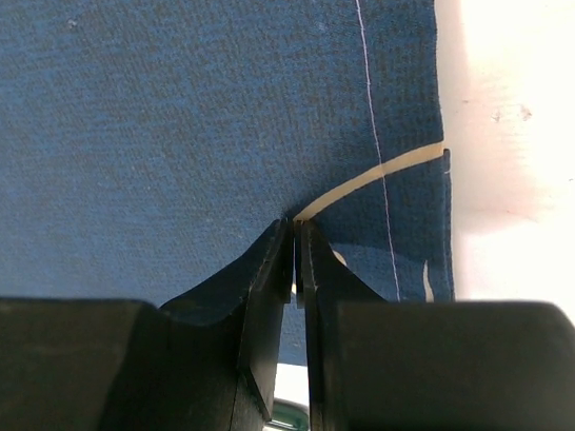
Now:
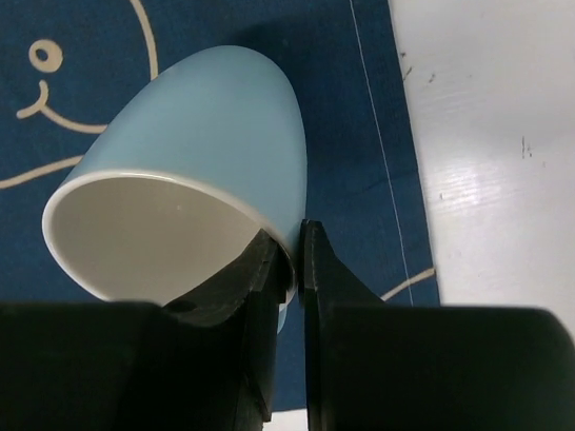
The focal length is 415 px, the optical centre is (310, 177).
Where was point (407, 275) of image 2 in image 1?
[380, 157]
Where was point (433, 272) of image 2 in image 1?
[444, 158]
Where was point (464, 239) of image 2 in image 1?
[542, 78]
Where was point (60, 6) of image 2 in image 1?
out of view
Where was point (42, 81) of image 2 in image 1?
out of view
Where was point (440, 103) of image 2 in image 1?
out of view
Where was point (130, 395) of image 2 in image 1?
on the gripper
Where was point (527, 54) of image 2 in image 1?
out of view
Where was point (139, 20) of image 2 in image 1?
out of view
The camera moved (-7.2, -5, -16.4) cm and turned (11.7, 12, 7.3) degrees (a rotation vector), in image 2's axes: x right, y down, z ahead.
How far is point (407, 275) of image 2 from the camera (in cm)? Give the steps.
Match in image 1: (380, 157)
Lens distortion: small
Corrected for the turn = (380, 157) rotated by (-11.7, -12, -7.3) degrees = (295, 239)
Disparity in x = 295 - 407 = -112 px
Pixels from centre = 295 - 310 = -15 px
Depth = (focal length * move right - pixels from centre * move ahead) / disparity = (415 * (-7.2) - (-15) * (-16.4)) / (-112) = (-2988 - 246) / (-112) = -3234 / (-112) = 28.9 cm
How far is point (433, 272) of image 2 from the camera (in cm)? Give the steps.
Match in image 1: (444, 158)
Lens distortion: small
Corrected for the turn = (444, 158) rotated by (-11.7, -12, -7.3) degrees = (355, 231)
Disparity in x = 355 - 433 = -78 px
Pixels from centre = 355 - 310 = 45 px
Depth = (focal length * move right - pixels from centre * move ahead) / disparity = (415 * (-7.2) - 45 * (-16.4)) / (-78) = (-2988 - (-738)) / (-78) = -2250 / (-78) = 28.8 cm
